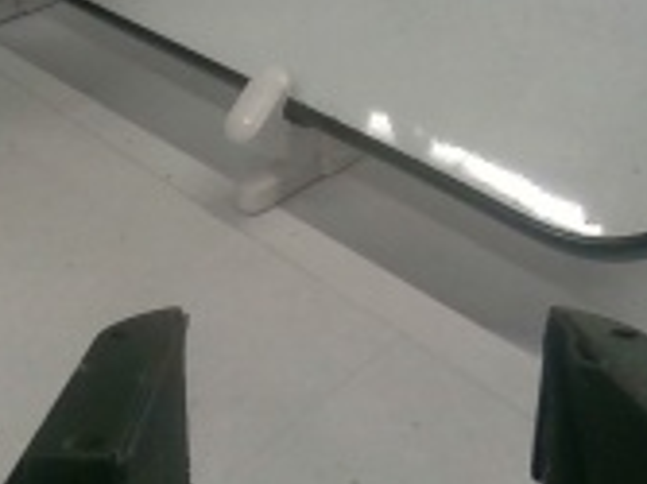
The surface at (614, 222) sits eighteen centimetres from the camera.
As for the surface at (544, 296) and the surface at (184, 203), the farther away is the surface at (184, 203).
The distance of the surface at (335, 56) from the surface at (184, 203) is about six centimetres.
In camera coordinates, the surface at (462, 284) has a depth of twenty-two centimetres.
